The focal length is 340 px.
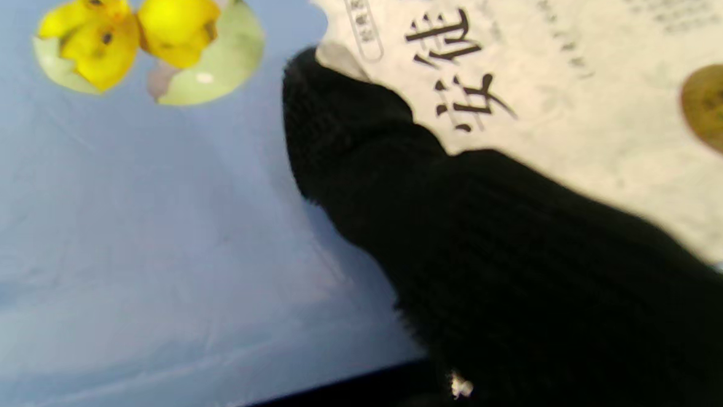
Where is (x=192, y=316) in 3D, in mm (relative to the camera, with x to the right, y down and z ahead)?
(-45, 31, 86)

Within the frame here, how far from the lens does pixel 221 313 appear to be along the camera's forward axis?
0.287 feet

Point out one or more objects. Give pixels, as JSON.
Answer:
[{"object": "blue cover", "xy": [112, 235]}]

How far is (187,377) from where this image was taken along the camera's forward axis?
3.16 inches

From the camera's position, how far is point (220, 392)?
0.08m

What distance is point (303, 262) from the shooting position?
3.71 inches

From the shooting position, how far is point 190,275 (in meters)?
0.09

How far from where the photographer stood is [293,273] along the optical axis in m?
0.09

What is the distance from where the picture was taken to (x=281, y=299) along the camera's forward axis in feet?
0.29

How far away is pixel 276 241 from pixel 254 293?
16mm

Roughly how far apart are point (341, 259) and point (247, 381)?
1.53 inches

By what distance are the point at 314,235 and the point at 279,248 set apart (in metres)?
0.01

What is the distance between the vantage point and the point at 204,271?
0.300 feet

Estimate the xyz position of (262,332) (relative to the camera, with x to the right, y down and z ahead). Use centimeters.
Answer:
(-2.6, 3.4, 8.6)

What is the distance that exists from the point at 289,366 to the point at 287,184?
0.167ft
